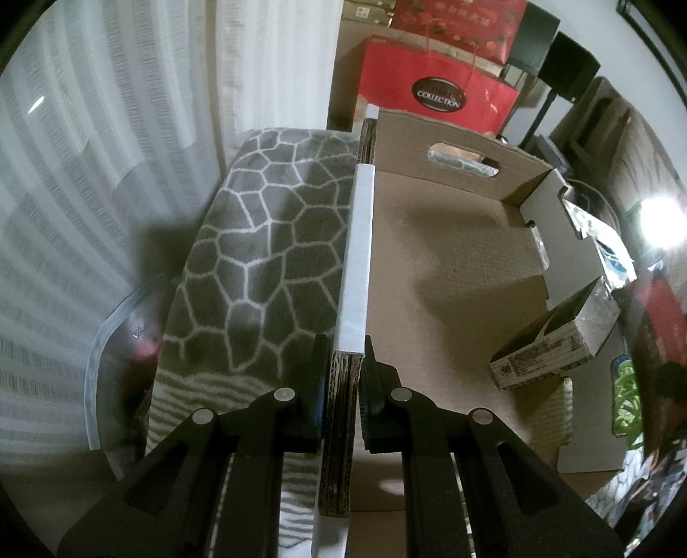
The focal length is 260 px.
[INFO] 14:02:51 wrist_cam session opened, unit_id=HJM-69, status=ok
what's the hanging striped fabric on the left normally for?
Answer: covering a window
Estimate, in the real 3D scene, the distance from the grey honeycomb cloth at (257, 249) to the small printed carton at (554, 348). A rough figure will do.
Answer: ~18 centimeters
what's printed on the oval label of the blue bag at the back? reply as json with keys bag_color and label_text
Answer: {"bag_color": "red, not blue", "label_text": "COLLECTION"}
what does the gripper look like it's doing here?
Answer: gripping a cardboard edge
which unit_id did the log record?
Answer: HJM-69
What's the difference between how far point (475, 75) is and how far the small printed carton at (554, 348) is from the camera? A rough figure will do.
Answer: Around 25 centimeters, I think.
